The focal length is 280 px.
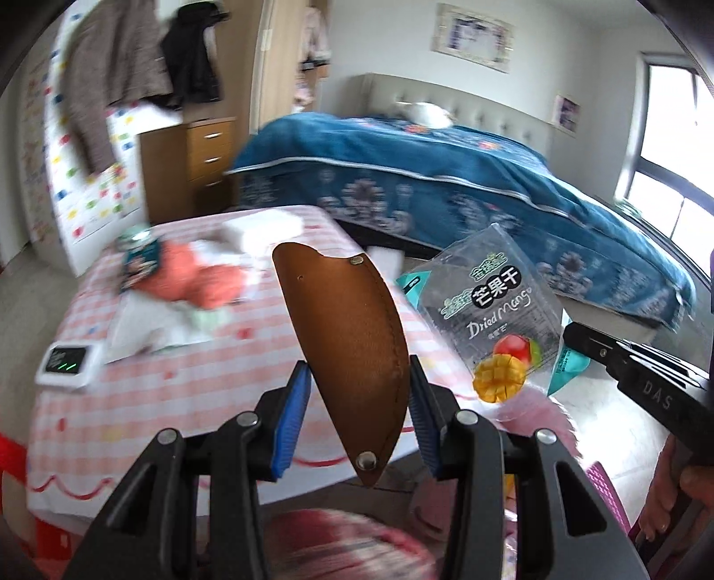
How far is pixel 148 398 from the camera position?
166 mm

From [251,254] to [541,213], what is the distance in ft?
2.080

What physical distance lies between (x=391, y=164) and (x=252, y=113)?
4.126ft

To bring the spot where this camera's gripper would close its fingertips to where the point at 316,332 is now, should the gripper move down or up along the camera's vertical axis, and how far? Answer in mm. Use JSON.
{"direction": "up", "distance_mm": 20}

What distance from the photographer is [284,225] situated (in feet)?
1.256

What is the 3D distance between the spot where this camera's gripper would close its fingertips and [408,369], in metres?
0.031

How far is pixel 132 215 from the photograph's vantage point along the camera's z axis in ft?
3.783

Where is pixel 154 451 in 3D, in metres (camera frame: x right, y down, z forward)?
(-0.058, 0.043, 0.055)

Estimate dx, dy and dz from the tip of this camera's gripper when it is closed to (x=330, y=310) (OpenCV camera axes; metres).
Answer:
(-0.012, -0.031, 0.001)

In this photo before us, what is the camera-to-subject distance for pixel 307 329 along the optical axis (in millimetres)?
129

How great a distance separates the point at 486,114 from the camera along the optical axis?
183.4 cm

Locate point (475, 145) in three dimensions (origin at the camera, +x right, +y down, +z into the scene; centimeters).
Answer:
(87.4, -114.3, 164.5)

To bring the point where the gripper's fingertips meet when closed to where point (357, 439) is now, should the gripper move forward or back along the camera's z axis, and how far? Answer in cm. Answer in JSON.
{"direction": "back", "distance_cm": 3.1}

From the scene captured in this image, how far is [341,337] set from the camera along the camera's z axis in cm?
12.3

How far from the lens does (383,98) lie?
6.219 ft

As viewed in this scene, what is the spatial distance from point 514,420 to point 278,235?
54.2 cm

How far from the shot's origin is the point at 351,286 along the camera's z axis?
136 millimetres

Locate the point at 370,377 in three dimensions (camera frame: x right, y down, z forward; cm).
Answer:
(0.6, 3.2, 11.1)

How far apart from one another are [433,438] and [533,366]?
0.419ft

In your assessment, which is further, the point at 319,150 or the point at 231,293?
the point at 319,150

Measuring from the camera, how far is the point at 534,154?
5.832 feet

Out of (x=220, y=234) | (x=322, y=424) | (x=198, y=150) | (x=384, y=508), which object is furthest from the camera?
(x=198, y=150)

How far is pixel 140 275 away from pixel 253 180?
46.8cm

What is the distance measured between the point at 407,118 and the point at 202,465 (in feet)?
7.410

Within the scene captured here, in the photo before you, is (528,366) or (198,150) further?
(198,150)

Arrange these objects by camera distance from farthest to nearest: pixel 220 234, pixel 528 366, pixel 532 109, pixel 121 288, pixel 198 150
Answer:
pixel 532 109, pixel 198 150, pixel 220 234, pixel 121 288, pixel 528 366

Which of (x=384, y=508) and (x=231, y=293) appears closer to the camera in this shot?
(x=231, y=293)
